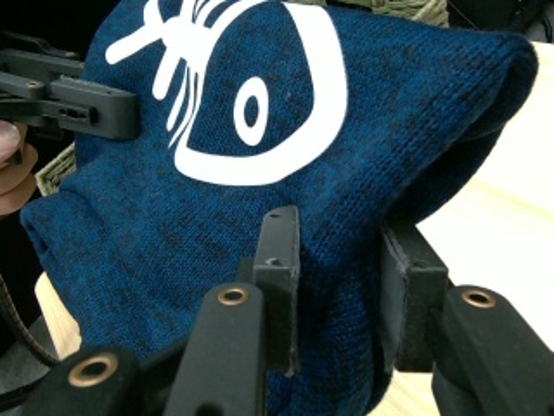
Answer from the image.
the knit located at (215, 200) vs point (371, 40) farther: The knit located at (215, 200)
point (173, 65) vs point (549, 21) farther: Point (549, 21)
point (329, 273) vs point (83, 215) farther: Point (83, 215)
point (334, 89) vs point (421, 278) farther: Point (334, 89)
